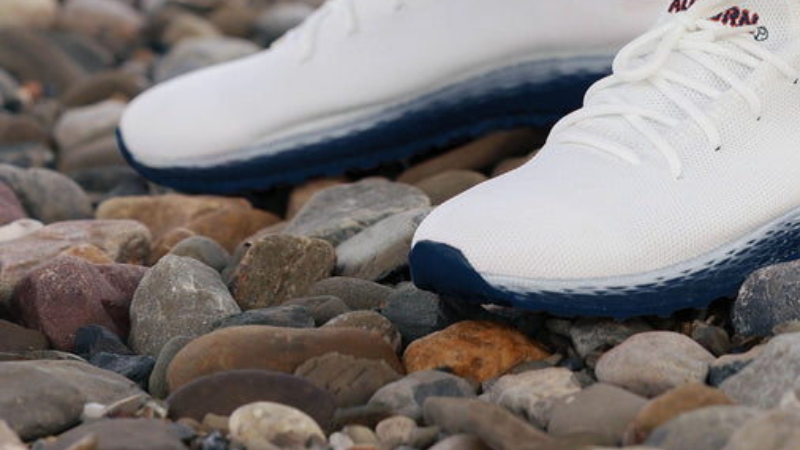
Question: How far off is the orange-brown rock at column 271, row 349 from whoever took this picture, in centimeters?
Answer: I'd estimate 122.5 centimeters.

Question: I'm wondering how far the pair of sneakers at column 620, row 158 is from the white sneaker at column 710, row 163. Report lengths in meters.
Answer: Straight line: 0.045 meters.

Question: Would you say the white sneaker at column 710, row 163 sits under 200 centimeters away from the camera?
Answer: Yes.

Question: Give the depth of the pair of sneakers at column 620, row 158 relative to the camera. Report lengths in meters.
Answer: It's 1.265 meters away.

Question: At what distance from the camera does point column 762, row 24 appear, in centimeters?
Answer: 128.7 centimeters from the camera.

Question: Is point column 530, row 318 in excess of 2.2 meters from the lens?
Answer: No.

